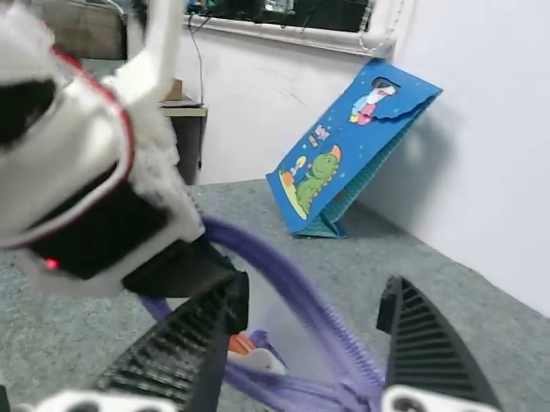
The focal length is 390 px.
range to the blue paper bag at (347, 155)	55.5 cm
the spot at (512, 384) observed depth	35.7 cm
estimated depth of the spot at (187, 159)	142.2 cm
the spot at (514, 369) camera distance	37.5 cm
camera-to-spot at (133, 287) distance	12.9 cm
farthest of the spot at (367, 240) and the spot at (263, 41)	the spot at (263, 41)
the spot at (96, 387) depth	7.5 cm
